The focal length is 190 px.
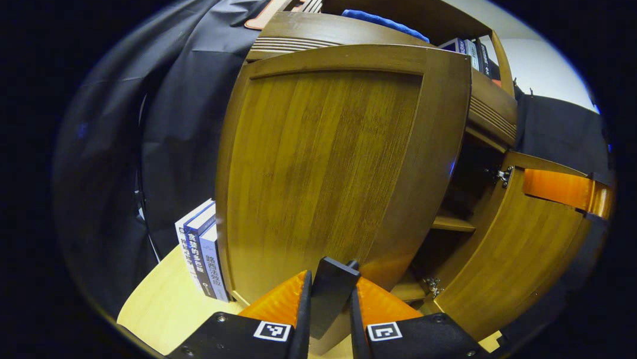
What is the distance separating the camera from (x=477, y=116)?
0.216m

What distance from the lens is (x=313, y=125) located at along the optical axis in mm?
143

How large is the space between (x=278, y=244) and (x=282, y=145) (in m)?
0.112

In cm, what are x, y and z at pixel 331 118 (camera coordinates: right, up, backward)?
(0.9, 5.1, -13.3)

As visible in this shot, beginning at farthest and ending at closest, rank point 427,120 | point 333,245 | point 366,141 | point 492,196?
point 492,196 > point 333,245 > point 366,141 > point 427,120

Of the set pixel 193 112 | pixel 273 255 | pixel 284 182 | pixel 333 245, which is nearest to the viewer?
pixel 333 245

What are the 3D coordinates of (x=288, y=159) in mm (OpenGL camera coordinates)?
(-26, 19, -163)

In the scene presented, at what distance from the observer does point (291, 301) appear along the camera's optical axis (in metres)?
0.085

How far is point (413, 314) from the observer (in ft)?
0.208

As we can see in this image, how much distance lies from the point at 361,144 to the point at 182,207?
700mm

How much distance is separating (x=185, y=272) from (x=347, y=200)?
572mm

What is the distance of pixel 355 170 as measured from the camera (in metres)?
0.124

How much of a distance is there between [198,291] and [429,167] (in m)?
0.595

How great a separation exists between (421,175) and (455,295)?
466mm

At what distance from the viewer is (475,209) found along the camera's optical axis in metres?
0.319

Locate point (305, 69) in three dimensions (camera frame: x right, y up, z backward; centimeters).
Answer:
(-1.3, 11.1, -14.2)

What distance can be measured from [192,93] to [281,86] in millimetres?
478

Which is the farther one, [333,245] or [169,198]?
[169,198]

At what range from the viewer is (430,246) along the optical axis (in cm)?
46.3

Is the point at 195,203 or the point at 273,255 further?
the point at 195,203

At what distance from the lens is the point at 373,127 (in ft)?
0.375

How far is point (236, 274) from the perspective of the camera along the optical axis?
0.279 metres

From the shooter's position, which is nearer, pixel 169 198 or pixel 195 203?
pixel 169 198
